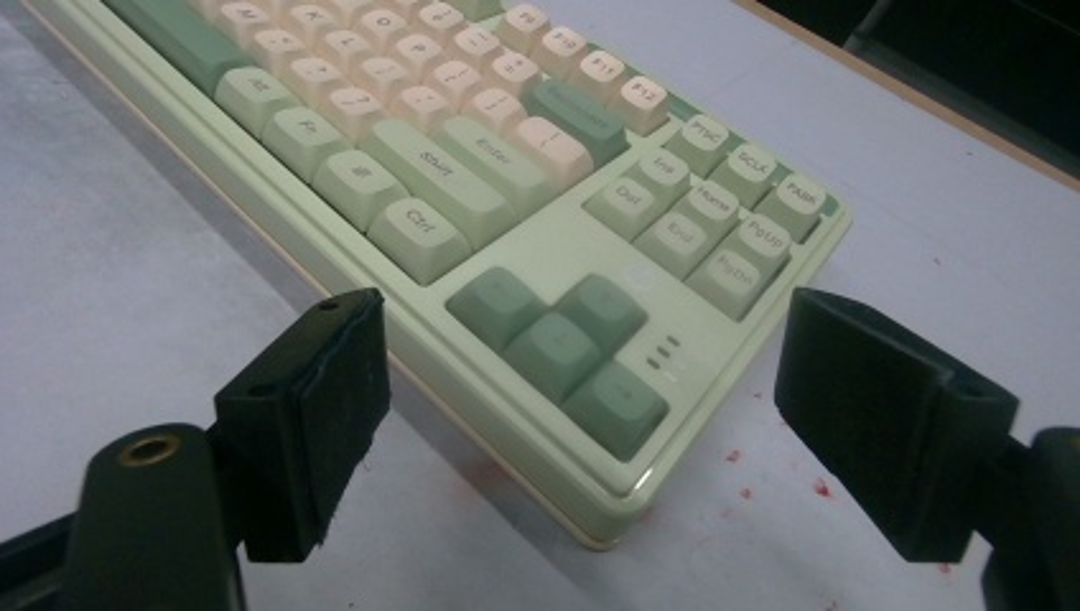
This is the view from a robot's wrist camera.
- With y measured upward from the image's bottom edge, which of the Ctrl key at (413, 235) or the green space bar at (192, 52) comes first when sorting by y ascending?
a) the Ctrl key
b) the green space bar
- a)
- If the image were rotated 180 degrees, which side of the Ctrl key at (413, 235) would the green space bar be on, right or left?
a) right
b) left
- a)
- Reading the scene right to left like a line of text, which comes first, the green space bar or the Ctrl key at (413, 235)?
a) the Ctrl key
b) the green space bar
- a)
